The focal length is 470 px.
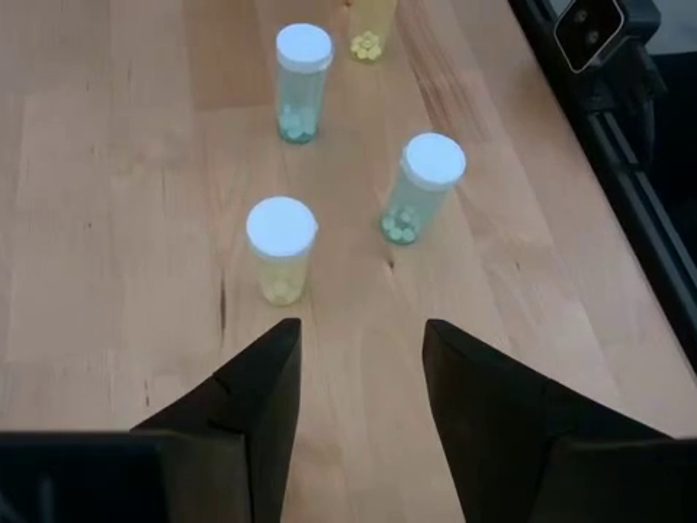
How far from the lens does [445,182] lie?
0.682ft

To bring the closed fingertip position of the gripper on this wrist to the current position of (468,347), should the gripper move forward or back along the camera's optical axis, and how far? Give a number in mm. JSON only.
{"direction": "back", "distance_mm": 20}

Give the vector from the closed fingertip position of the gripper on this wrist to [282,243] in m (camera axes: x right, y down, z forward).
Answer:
(-0.029, -0.027, 0.072)

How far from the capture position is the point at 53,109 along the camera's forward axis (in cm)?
26.7

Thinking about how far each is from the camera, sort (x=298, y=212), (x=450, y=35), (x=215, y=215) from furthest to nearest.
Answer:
(x=450, y=35) → (x=215, y=215) → (x=298, y=212)

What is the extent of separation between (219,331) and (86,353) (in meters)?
0.062

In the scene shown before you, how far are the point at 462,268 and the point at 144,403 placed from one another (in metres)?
0.177

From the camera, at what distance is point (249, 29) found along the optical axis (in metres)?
0.324

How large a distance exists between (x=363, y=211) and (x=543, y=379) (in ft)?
0.663

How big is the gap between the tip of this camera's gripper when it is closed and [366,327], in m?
0.132

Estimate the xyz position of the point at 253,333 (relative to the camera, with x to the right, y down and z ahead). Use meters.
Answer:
(-0.047, 0.035, 0.230)

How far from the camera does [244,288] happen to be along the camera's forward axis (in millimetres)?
239

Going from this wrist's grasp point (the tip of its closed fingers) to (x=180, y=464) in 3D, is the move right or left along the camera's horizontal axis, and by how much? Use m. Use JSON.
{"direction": "left", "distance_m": 0.019}

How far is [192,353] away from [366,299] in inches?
3.60

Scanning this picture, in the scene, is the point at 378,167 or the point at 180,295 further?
the point at 378,167

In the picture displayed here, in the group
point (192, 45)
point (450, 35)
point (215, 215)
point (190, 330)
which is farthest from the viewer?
point (450, 35)

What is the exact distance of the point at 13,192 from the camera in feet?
0.787

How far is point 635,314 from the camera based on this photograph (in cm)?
27.3

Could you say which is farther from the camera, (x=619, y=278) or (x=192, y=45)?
(x=192, y=45)

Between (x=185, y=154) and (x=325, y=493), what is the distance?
0.196 meters

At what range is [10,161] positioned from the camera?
0.248m

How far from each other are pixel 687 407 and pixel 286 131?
26.3 centimetres

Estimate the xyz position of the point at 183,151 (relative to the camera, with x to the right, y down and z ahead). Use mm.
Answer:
(-97, -64, 269)

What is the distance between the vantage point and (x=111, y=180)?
0.253m

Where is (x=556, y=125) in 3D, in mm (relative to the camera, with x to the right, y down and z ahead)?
(141, -93, 330)

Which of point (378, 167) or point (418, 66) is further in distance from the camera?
point (418, 66)

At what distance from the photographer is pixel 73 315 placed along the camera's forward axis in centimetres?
21.7
